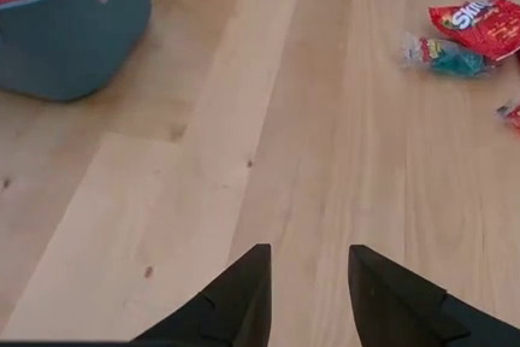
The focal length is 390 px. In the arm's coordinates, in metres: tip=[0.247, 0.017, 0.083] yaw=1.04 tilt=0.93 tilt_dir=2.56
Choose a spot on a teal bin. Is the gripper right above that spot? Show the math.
Teal bin: pixel (53, 56)
Spot straight below the gripper: (290, 339)
Error right in the image ≈ -0.134 m
Error up in the image ≈ 0.135 m
Image right, in the arm's axes = (cos(yaw), sin(yaw)) = (cos(1.04), sin(1.04)) = (0.506, 0.862)
Image up, in the arm's axes = (-sin(yaw), cos(yaw)) = (-0.862, 0.506)
Move = error right × image right + error up × image up = -0.134 × (0.506, 0.862) + 0.135 × (-0.862, 0.506) = (-0.184, -0.047) m
New position = tip + move = (0.247, 0.017) + (-0.184, -0.047) = (0.063, -0.030) m
Distance to move = √((-0.184)² + (-0.047)²) = 0.190 m
Lined up (within 0.02 m)? 0.190 ≥ 0.02, so no
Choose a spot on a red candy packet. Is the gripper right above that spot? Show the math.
Red candy packet: pixel (491, 25)
Spot straight below the gripper: (290, 339)
Error right in the image ≈ 0.152 m
Error up in the image ≈ 0.221 m
Image right, in the arm's axes = (cos(yaw), sin(yaw)) = (cos(1.04), sin(1.04)) = (0.506, 0.862)
Image up, in the arm's axes = (-sin(yaw), cos(yaw)) = (-0.862, 0.506)
Move = error right × image right + error up × image up = 0.152 × (0.506, 0.862) + 0.221 × (-0.862, 0.506) = (-0.114, 0.243) m
New position = tip + move = (0.247, 0.017) + (-0.114, 0.243) = (0.133, 0.260) m
Distance to move = √((-0.114)² + 0.243²) = 0.268 m
Lined up (within 0.02 m)? 0.268 ≥ 0.02, so no
